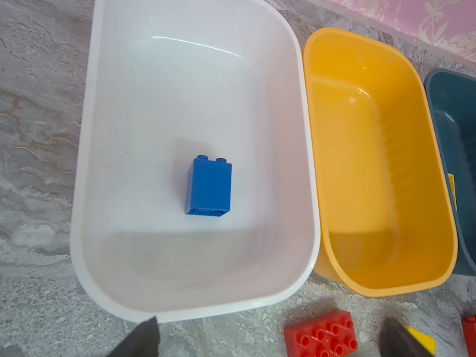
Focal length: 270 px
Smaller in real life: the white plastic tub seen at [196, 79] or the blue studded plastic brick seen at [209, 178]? blue studded plastic brick
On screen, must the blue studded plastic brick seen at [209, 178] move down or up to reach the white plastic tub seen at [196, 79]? up
